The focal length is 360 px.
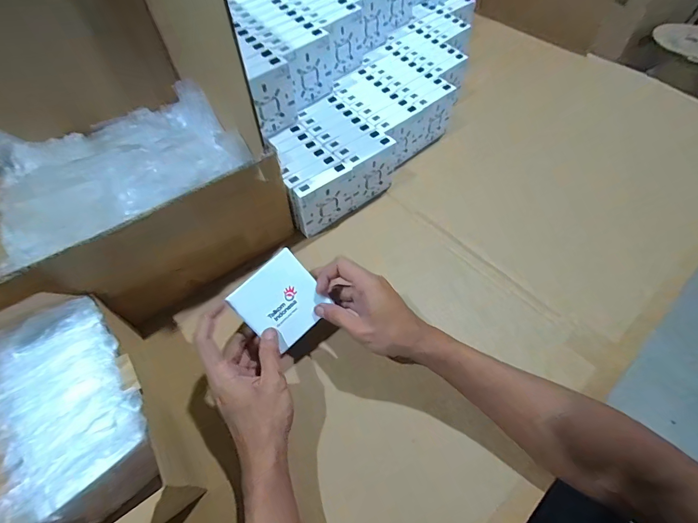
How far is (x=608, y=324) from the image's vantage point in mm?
436

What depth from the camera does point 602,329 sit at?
43.1 centimetres

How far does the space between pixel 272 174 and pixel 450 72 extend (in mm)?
402

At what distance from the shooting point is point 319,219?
1.696 ft

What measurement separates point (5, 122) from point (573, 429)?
74.8 centimetres

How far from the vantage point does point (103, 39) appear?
0.506 m

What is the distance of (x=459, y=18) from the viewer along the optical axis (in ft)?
2.322

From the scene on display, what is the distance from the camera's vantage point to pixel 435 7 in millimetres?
730

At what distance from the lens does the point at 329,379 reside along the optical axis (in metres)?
0.415

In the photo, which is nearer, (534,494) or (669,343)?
(534,494)

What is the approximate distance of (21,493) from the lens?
273 millimetres

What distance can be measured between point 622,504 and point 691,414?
1.163 metres

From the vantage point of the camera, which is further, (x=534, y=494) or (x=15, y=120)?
(x=15, y=120)

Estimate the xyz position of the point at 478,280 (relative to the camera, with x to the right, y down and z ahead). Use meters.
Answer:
(0.181, 0.027, 0.485)

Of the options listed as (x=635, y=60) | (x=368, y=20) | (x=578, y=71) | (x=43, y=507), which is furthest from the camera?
(x=635, y=60)

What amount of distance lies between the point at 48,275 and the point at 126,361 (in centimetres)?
12.0

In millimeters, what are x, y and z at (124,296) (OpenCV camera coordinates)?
(-258, 42, 423)

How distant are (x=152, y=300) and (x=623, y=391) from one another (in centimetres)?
141.6

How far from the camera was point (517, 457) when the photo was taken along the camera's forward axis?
359mm

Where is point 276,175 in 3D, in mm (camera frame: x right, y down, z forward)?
(-87, -103, 440)

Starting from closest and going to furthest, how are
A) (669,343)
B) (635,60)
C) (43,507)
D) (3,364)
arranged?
(43,507) < (3,364) < (669,343) < (635,60)

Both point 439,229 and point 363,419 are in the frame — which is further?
point 439,229

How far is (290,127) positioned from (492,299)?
0.379 m
